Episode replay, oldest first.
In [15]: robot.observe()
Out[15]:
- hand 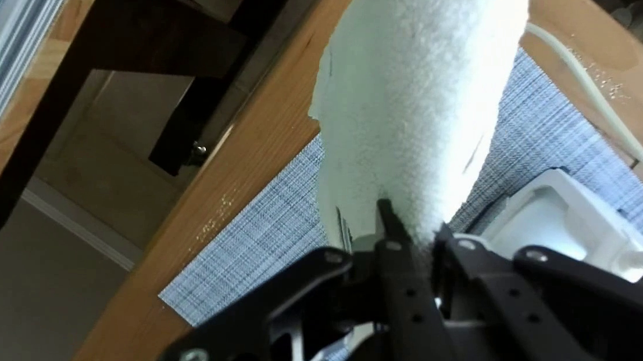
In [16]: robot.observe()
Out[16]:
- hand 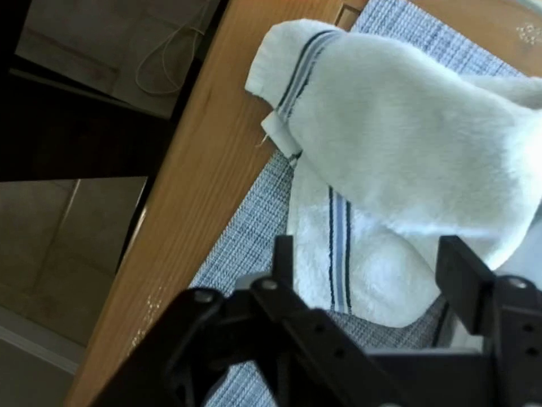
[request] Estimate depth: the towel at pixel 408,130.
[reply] Around 27.4 centimetres
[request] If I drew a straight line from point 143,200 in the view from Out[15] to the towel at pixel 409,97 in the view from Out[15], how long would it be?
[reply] Around 110.5 centimetres
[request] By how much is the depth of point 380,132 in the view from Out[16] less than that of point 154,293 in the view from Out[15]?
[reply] 19.5 centimetres
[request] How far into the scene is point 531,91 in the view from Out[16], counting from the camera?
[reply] Around 25.2 centimetres
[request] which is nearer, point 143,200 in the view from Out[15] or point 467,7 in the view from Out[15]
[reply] Point 467,7 in the view from Out[15]
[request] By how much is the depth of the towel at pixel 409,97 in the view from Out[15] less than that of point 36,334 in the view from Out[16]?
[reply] 91.0 centimetres
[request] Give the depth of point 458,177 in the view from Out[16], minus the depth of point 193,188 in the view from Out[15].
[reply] -18.7 centimetres
